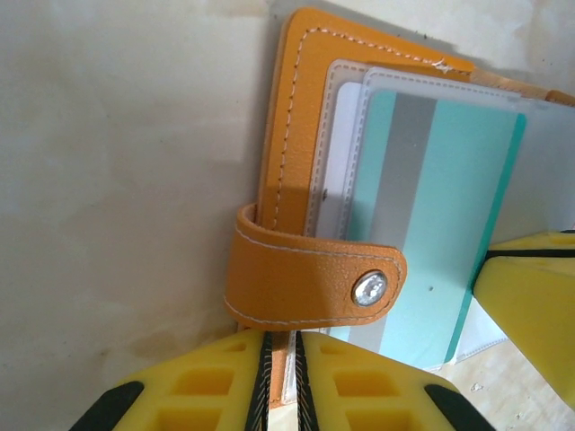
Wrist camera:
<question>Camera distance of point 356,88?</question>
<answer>around 7.8 centimeters</answer>
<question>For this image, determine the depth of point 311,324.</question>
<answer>around 8.0 centimeters</answer>
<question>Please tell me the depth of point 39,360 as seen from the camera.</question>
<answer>around 7.1 centimeters</answer>
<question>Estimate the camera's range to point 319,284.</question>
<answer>around 7.6 centimeters</answer>
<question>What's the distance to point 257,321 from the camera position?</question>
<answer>around 7.6 centimeters</answer>
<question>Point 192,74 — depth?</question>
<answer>around 6.8 centimeters</answer>
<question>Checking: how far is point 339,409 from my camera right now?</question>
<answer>around 5.7 centimeters</answer>
